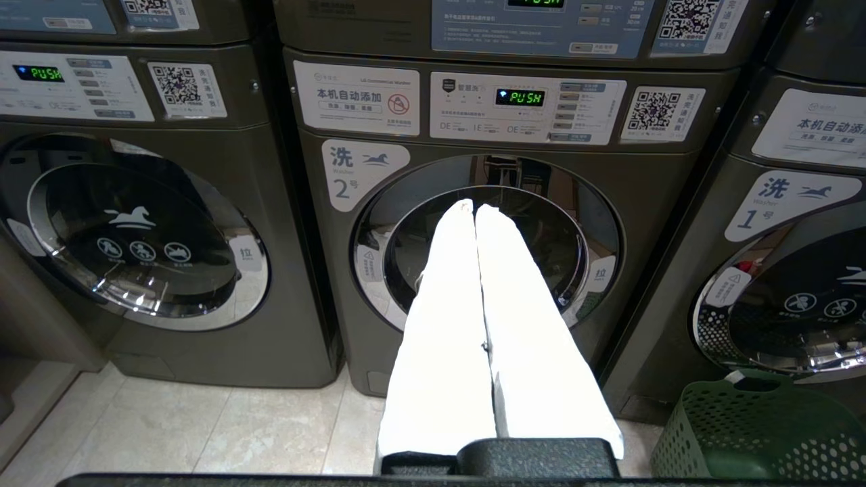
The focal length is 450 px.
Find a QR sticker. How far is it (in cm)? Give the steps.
Pixel: (680, 28)
Edge pixels: (662, 20), (712, 20)
Span in pixels = 712 − 662 = 50 px
Actual span ≈ 6.5 cm
Depth = focal length × actual span / span in pixels = 450 × 6.5 / 50 = 58.5 cm
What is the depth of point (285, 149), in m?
0.808
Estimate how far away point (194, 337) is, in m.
1.152
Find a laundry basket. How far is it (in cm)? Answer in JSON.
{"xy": [780, 433], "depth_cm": 111.4}
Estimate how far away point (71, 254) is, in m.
0.993
